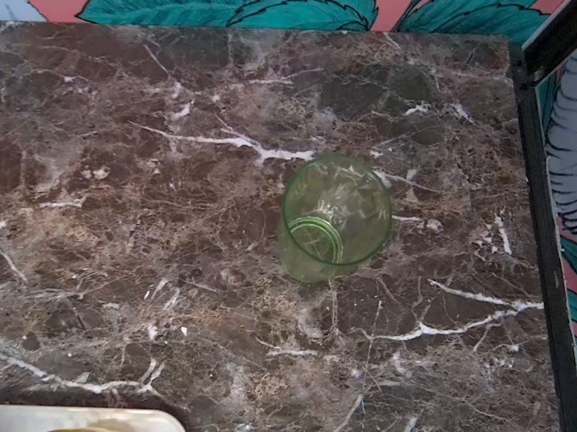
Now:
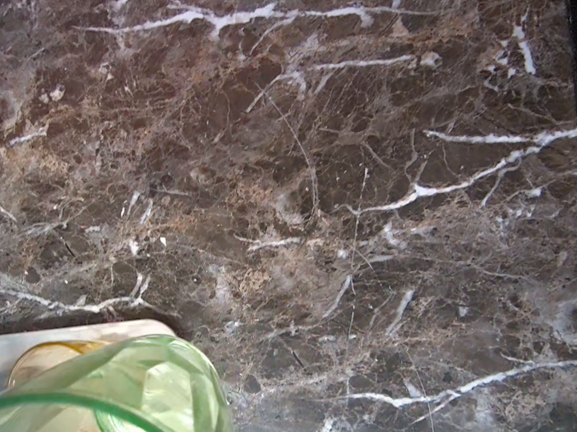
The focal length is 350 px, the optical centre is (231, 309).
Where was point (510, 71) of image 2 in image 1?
[493, 248]
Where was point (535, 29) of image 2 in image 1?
[510, 221]
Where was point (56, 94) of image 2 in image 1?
[99, 173]
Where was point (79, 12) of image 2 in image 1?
[137, 111]
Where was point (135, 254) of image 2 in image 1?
[152, 339]
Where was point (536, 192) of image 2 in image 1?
[515, 348]
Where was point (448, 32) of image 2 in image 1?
[448, 208]
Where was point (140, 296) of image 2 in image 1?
[149, 383]
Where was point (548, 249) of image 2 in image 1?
[525, 398]
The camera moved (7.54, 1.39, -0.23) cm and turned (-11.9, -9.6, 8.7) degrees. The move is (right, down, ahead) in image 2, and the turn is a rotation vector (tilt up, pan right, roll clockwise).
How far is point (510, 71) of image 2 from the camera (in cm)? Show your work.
Match in image 1: (493, 248)
Lens distortion: small, but non-square pixels can throw off triangulation
Depth ≈ 28.8 cm
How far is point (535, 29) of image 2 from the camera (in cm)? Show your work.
Match in image 1: (510, 221)
Lens distortion: small, but non-square pixels can throw off triangulation
Depth ≈ 28.3 cm
